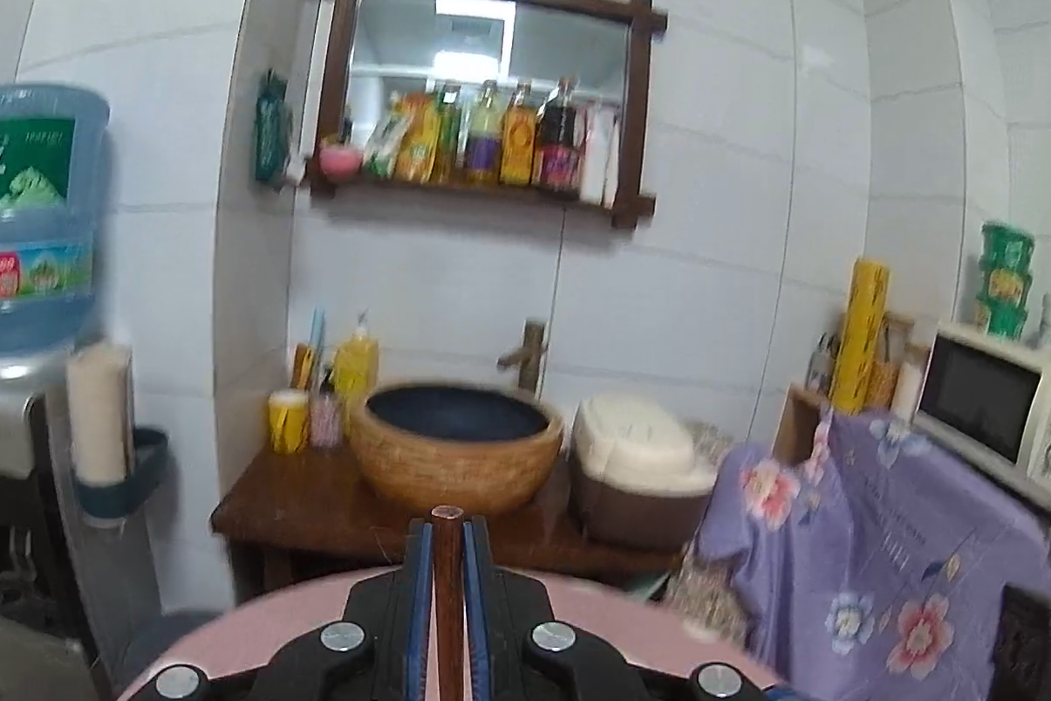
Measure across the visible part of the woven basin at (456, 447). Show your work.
Physical size ≈ 35.4 cm
Edge pixels: (347, 446), (559, 451)
Size in pixels = √((559 - 347)² + (451 - 446)²) = 212 px
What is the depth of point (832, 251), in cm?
110.1
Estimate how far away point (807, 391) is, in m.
1.157
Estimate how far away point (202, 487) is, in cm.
84.8
